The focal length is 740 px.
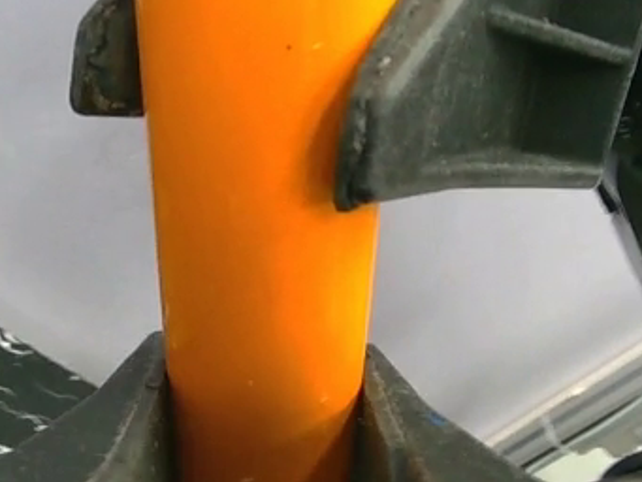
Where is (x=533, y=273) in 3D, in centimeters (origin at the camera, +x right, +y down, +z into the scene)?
(18.6, 2.9, 65.8)

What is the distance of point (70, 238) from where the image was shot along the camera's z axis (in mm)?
602

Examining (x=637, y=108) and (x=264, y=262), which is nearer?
(x=264, y=262)

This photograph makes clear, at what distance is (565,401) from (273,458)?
2.182ft

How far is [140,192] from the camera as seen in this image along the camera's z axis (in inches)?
23.07

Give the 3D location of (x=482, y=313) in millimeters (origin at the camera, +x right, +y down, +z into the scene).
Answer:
(147, 66, 681)

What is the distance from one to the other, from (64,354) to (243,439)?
588 millimetres

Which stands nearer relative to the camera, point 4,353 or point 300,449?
point 300,449

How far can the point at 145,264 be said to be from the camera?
0.623 m

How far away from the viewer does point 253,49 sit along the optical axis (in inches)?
3.27

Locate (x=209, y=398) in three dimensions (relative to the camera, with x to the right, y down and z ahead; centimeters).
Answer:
(-1.7, 2.3, 10.8)

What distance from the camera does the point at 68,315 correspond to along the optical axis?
2.114 feet

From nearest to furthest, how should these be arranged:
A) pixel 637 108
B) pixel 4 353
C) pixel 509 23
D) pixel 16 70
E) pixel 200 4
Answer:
1. pixel 200 4
2. pixel 509 23
3. pixel 637 108
4. pixel 16 70
5. pixel 4 353

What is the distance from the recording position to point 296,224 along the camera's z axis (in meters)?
0.094

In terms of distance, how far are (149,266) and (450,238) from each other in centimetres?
25.7

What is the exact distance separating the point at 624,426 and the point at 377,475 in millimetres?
667

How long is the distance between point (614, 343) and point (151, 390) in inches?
26.49

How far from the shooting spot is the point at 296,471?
115 mm

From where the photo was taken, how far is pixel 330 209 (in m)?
0.095

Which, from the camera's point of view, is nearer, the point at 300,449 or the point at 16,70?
the point at 300,449

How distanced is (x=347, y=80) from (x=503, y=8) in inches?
1.27

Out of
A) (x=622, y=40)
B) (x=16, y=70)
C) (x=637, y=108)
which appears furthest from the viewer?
(x=16, y=70)

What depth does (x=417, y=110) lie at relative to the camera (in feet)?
0.287
